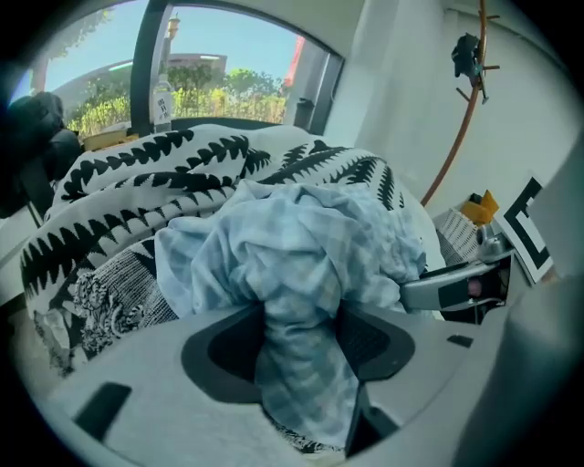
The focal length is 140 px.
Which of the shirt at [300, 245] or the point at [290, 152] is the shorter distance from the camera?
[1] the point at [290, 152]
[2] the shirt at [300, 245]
2
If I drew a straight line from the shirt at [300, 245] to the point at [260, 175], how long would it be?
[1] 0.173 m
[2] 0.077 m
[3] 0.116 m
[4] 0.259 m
1
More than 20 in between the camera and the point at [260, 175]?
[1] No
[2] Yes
1
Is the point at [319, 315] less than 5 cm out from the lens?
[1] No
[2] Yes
1
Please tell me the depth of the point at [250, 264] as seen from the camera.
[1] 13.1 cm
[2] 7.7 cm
2
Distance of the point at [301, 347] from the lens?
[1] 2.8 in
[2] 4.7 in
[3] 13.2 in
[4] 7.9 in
1
